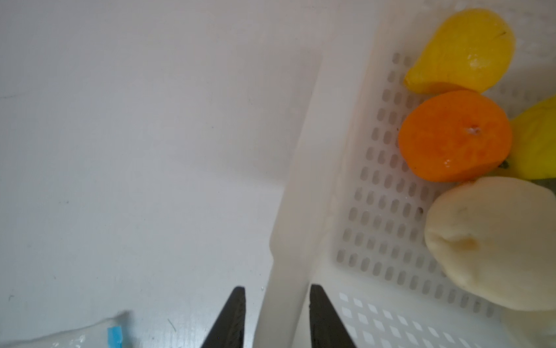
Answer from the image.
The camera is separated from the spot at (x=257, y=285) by 18 cm.
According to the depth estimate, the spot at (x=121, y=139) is 20 cm from the camera.
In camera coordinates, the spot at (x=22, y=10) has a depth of 21 cm.
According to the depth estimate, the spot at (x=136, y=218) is 19 cm from the camera.
